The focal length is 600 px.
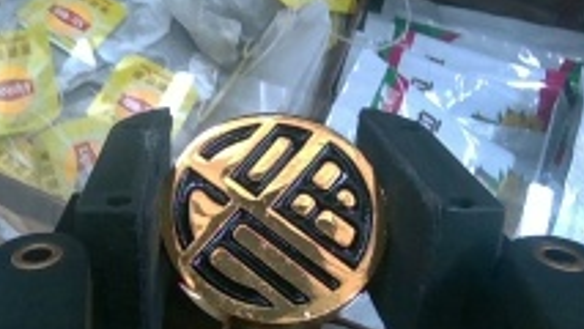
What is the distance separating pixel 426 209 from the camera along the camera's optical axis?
8.0cm

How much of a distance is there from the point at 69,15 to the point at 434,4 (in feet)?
0.408

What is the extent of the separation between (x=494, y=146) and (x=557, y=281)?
0.104 metres

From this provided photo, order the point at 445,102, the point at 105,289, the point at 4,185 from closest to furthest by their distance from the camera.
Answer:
the point at 105,289, the point at 4,185, the point at 445,102

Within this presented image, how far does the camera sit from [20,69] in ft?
0.563

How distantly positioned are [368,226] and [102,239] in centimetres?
3.9

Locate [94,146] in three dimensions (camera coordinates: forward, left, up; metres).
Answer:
(0.167, 0.058, 0.005)

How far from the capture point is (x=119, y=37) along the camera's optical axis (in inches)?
7.56

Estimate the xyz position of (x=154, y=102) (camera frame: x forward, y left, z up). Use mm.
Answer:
(183, 43, 20)

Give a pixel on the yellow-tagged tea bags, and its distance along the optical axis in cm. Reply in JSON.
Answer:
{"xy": [39, 80], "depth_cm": 17.2}

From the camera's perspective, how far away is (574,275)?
0.073 meters

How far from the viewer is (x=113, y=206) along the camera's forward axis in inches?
2.92

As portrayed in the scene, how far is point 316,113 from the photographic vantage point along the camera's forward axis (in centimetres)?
16.5

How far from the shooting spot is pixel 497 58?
0.206 meters

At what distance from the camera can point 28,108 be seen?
170 millimetres

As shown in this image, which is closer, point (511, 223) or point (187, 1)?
point (511, 223)

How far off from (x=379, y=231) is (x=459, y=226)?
1.6 centimetres

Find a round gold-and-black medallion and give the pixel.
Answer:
(272, 220)

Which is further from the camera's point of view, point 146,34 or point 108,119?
point 146,34
